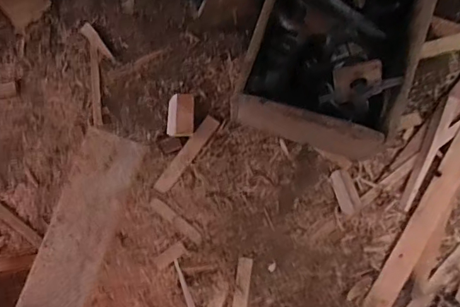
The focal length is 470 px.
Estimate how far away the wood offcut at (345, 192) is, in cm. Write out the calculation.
Opposite edges: (337, 169), (353, 214)
Physical size ≈ 11.5 cm
Size in pixels = √((353 − 337)² + (214 − 169)²) = 48 px
Depth = focal length × physical size ÷ size in pixels = 470 × 11.5 ÷ 48 = 112.6 cm
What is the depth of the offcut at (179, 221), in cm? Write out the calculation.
Opposite edges: (151, 200), (201, 241)
Physical size ≈ 16.0 cm
Size in pixels = √((201 − 151)² + (241 − 200)²) = 65 px
Depth = focal length × physical size ÷ size in pixels = 470 × 16.0 ÷ 65 = 115.7 cm
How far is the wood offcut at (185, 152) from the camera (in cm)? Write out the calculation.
Opposite edges: (214, 118), (158, 192)
Physical size ≈ 23.3 cm
Size in pixels = √((214 − 158)² + (192 − 118)²) = 93 px
Depth = focal length × physical size ÷ size in pixels = 470 × 23.3 ÷ 93 = 117.8 cm
